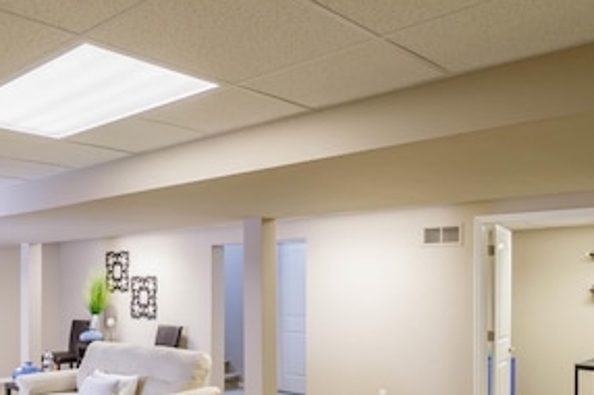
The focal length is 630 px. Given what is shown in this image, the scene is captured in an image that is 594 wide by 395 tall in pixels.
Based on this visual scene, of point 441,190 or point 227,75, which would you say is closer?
point 227,75

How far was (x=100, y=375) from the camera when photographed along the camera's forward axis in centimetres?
563

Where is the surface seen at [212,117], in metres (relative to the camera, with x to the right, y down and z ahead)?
(-0.41, -0.37, 3.05)

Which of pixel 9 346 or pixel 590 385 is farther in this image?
pixel 9 346

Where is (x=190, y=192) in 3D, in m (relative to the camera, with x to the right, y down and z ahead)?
(-0.66, -0.02, 3.85)

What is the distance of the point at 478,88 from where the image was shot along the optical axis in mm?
2484

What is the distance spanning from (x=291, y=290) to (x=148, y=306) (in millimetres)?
2056

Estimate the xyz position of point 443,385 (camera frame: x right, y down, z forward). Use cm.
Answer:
(132, 171, 567)

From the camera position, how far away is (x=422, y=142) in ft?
8.70

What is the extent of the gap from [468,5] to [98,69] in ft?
4.71

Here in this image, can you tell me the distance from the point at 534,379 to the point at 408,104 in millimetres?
6098

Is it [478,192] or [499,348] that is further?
[499,348]

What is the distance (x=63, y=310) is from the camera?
9.73 meters

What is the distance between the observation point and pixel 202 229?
8008 mm

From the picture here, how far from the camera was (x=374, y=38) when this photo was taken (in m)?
2.18

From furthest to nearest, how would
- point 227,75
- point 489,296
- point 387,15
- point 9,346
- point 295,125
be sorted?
point 9,346
point 489,296
point 295,125
point 227,75
point 387,15

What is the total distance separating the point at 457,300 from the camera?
225 inches

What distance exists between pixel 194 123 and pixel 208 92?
1.61ft

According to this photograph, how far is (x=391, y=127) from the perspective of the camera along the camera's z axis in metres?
2.70

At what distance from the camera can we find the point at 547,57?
2347 millimetres

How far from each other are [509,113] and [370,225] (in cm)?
405

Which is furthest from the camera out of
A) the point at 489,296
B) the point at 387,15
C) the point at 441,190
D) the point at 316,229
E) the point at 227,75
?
the point at 316,229

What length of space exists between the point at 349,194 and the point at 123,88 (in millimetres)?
1795
